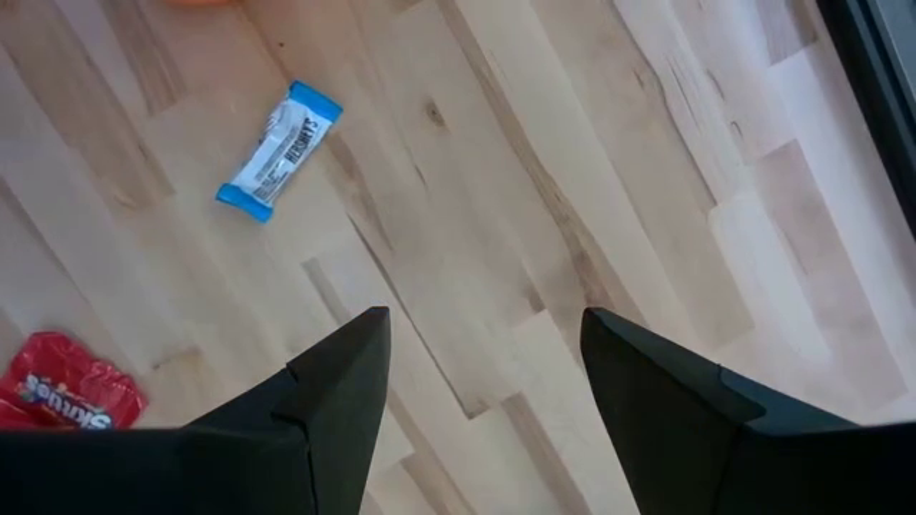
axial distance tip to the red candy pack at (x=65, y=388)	0.151 m
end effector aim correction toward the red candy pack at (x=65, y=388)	Left 0.263 m and down 0.129 m
